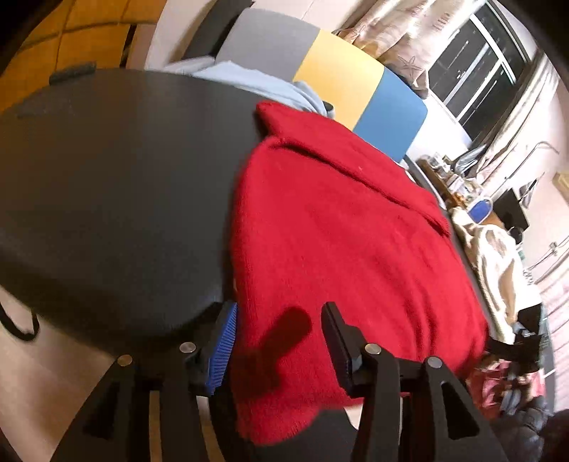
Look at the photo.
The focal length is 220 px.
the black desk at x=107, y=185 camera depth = 13.3 cm
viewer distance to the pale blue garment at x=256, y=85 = 61.9 cm
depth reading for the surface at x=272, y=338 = 11.7 cm
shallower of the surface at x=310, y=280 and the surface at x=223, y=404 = the surface at x=223, y=404
